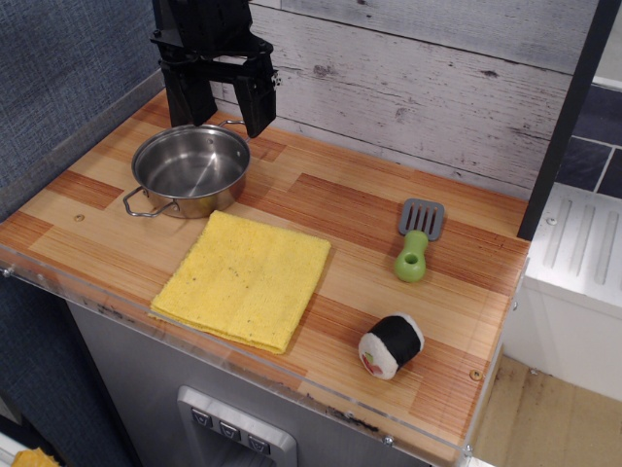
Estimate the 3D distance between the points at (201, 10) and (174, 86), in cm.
7.4
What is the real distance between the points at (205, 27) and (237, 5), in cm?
3.4
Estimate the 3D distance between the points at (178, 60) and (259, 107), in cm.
6.9
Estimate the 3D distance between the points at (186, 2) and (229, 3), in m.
0.032
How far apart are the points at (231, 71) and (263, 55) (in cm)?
3.2
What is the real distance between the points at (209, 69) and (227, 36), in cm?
2.8
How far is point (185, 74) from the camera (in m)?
0.429
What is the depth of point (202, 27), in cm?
38.1
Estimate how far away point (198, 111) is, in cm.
45.1
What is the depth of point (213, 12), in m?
0.382
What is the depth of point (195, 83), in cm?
44.8
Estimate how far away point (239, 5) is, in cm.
40.1
